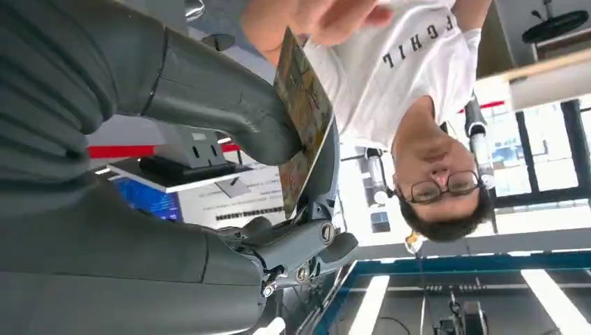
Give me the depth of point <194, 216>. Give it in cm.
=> around 615.7 cm
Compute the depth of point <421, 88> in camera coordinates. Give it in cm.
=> around 71.2 cm
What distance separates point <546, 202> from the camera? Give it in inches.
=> around 156.8 in
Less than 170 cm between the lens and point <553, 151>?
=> no
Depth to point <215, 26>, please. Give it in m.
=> around 2.088 m
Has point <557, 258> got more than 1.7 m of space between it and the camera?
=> yes
